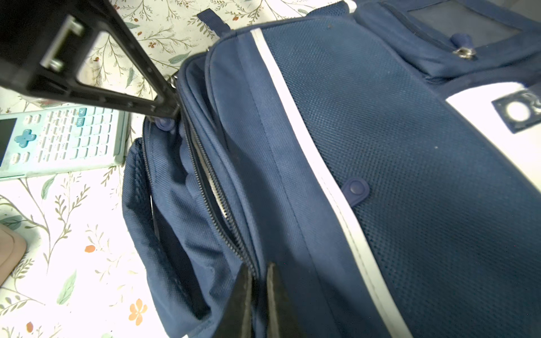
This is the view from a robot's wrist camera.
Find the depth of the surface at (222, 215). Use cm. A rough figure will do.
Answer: about 10 cm
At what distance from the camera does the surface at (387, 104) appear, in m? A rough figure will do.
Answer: about 0.13 m
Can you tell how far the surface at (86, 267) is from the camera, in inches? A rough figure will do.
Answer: about 7 in
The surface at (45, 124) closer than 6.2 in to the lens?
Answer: no
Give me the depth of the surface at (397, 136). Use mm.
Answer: about 120 mm
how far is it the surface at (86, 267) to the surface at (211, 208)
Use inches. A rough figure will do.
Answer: about 7 in
